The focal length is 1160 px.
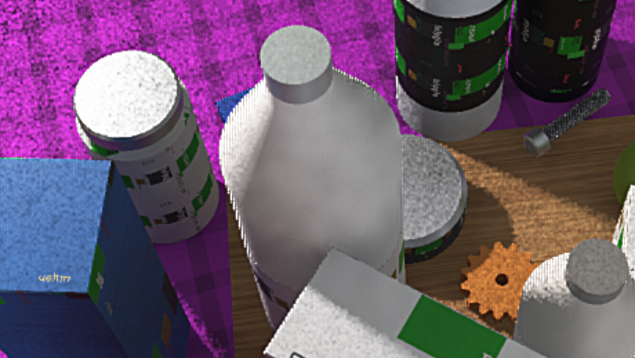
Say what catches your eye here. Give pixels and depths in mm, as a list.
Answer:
- jar [148, 141]: 683 mm
- gear [487, 277]: 758 mm
- bottle [312, 170]: 521 mm

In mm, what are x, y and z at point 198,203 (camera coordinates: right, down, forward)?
(-78, 16, 769)

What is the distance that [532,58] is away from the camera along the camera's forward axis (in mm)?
793

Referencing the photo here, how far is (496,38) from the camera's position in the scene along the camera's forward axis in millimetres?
724

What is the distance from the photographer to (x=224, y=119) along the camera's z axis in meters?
0.824

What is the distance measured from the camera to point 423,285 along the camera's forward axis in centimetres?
77.1

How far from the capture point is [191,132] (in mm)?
713

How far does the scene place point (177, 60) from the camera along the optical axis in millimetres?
871

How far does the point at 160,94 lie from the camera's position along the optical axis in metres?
0.688

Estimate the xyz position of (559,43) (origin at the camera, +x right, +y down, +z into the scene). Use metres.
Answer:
(0.162, -0.090, 0.763)

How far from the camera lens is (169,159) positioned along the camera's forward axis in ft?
2.313
